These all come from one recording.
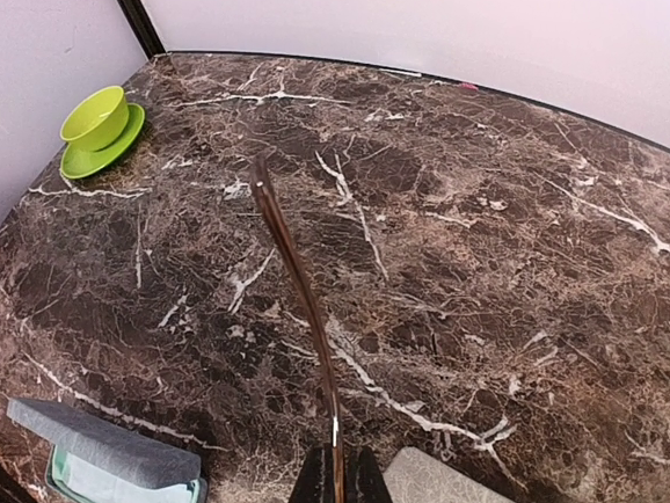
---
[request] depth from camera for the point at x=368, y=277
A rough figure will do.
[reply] 327 millimetres
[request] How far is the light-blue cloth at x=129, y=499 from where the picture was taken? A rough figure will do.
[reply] 249 millimetres
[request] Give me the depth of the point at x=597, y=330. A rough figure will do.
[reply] 265 millimetres
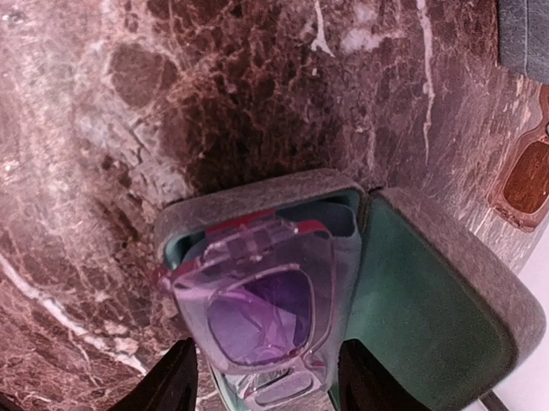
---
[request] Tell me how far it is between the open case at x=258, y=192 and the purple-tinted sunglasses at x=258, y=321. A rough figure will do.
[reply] 39 millimetres
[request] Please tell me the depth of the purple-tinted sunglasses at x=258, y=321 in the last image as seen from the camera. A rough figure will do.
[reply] 86 millimetres
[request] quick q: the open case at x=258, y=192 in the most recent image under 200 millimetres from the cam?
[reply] Yes
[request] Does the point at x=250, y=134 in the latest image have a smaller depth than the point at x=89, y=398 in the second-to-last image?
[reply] Yes
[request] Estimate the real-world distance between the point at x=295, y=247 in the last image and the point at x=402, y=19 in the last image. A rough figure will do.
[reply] 84 millimetres
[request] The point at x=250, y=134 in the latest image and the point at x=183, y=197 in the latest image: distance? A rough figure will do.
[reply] 27 millimetres
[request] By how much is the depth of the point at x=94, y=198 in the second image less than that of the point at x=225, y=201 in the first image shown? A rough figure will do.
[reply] 326 millimetres
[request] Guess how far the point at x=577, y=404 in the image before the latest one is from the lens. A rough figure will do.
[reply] 240 millimetres
